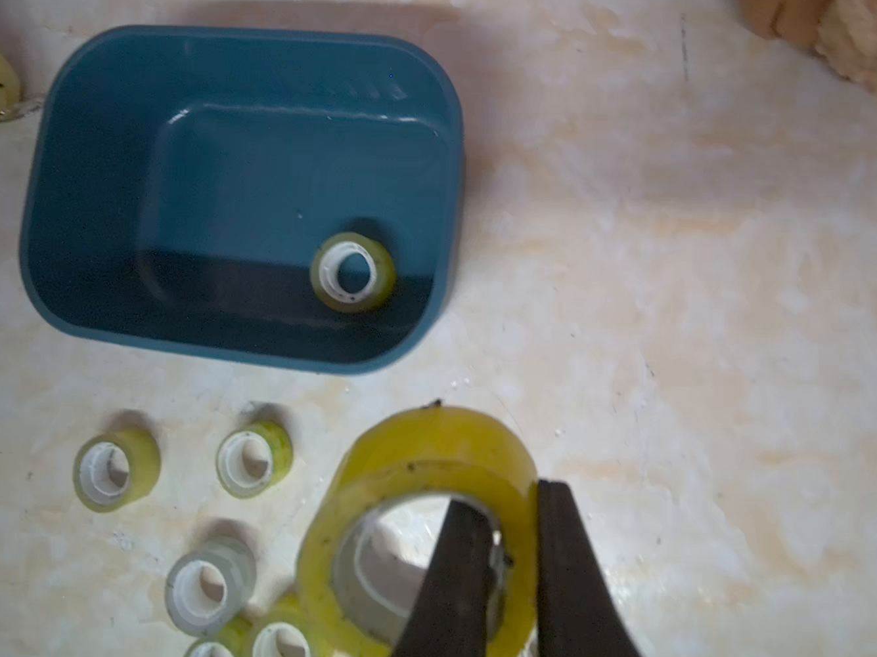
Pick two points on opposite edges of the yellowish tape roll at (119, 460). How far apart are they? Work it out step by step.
Physical size: about 4.4 cm
Opposite edges: (101, 435), (130, 501)
Size in pixels = sqrt((130 - 101)^2 + (501 - 435)^2) = 72 px
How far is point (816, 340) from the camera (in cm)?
26.3
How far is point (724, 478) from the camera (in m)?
0.260
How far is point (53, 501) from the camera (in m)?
0.302
